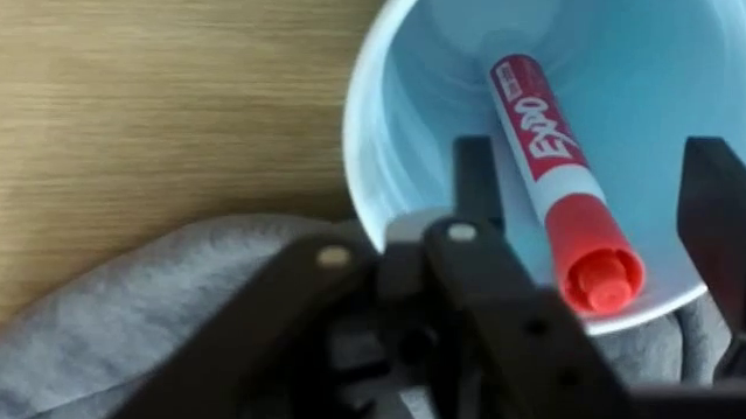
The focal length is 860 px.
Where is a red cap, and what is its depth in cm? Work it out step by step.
Location: (598, 266)
Opposite edges: (555, 204), (620, 307)
Size in the image = sqrt((620 - 555)^2 + (307 - 204)^2) = 122 px
Real size ≈ 2.7 cm
Distance from the camera = focal length * real size / size in the image = 860 * 2.7 / 122 = 19.0 cm
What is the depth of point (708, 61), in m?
0.211
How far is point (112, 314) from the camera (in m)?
0.265
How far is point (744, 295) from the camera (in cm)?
13.7
